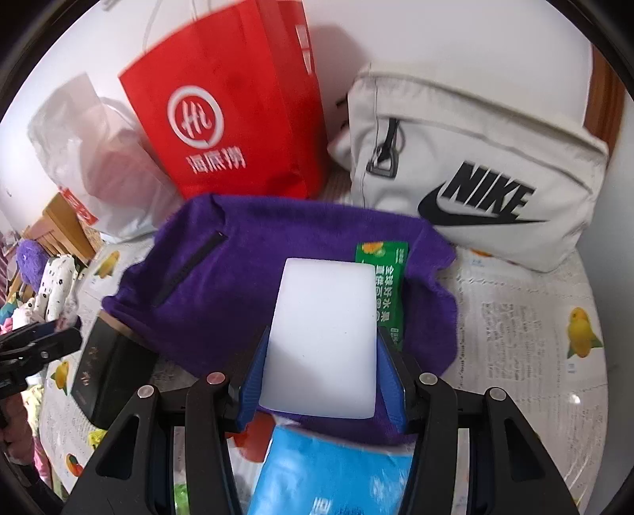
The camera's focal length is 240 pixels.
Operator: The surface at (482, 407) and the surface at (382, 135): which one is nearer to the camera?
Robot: The surface at (482, 407)
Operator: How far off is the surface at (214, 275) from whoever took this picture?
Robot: About 0.266m
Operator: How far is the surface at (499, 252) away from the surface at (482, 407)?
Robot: About 0.216m
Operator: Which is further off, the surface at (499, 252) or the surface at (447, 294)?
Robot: The surface at (499, 252)
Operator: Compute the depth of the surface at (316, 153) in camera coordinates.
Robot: About 0.289m
